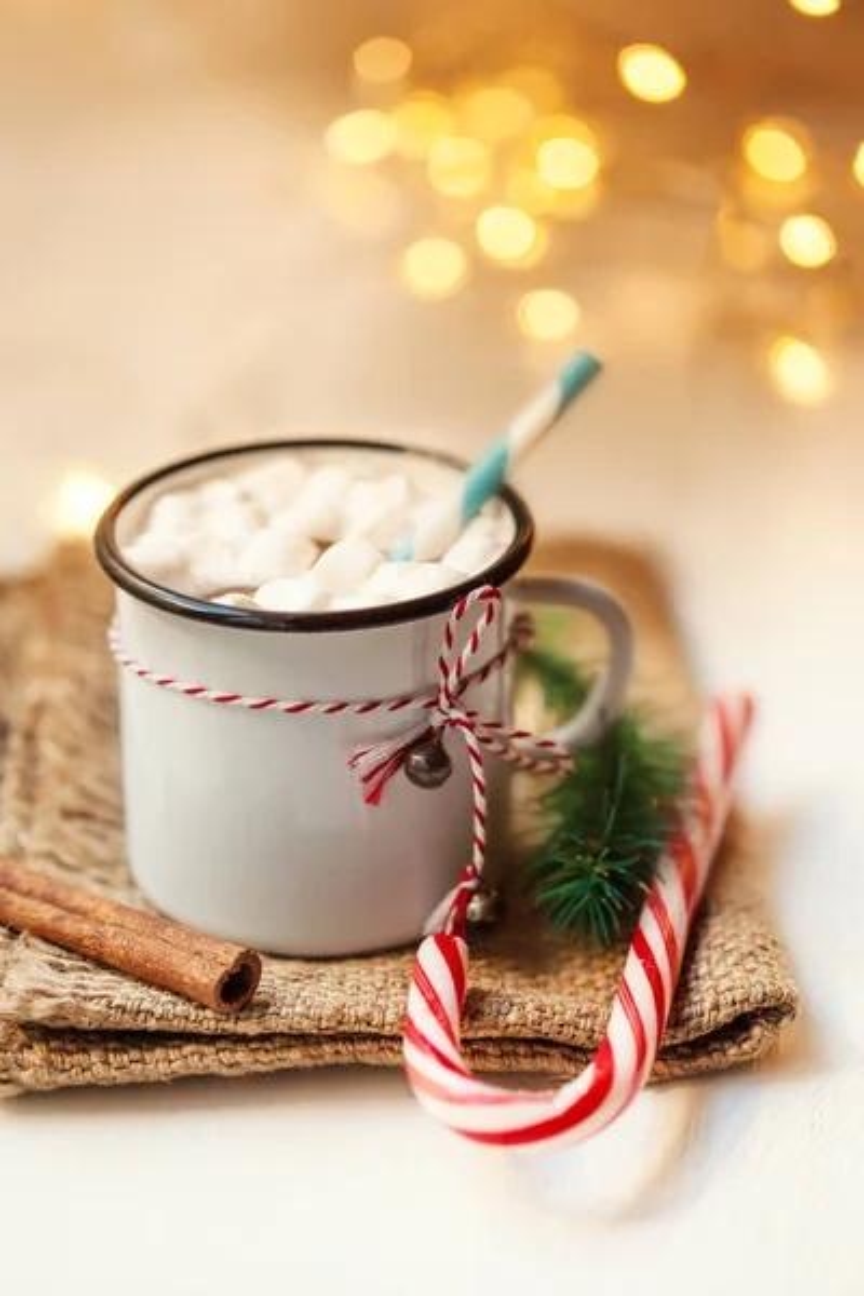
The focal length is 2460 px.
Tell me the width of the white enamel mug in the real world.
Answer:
9.7 cm
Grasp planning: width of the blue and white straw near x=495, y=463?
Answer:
0.6 cm
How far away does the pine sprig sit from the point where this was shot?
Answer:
49.6 cm
